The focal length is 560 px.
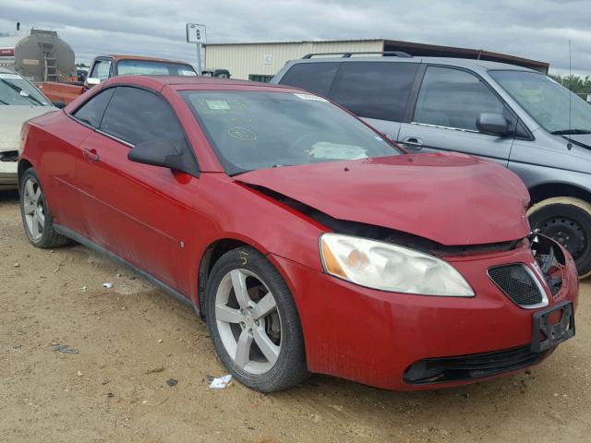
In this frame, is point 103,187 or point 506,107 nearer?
point 103,187

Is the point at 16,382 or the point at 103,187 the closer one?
the point at 16,382

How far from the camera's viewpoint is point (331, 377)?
3029 mm

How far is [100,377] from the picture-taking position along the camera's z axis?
9.55 ft

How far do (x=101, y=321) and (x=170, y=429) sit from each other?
1286 mm

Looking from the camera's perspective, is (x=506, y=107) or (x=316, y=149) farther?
(x=506, y=107)

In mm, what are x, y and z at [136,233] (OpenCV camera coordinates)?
(-993, 72, 3494)

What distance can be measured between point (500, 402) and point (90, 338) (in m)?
2.33

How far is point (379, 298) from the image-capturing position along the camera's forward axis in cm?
229

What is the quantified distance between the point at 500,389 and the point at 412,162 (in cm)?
135

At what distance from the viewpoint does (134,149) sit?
313cm

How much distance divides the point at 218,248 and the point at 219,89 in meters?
1.22

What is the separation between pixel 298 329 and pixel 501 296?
894 millimetres

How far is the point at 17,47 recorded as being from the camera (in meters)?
17.5

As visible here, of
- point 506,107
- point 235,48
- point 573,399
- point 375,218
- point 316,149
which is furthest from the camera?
point 235,48

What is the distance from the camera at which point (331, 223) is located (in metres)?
2.58

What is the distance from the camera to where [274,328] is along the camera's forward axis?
2754 millimetres

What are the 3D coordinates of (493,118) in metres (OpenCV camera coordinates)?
(1.69, -0.88, 4.77)

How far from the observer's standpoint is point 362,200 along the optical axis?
8.39 ft

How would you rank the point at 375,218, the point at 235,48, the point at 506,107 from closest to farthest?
the point at 375,218
the point at 506,107
the point at 235,48

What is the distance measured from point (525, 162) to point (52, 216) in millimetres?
3983

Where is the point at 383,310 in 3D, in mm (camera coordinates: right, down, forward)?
(359, 363, 2283)

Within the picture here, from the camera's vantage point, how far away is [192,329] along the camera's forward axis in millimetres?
3518
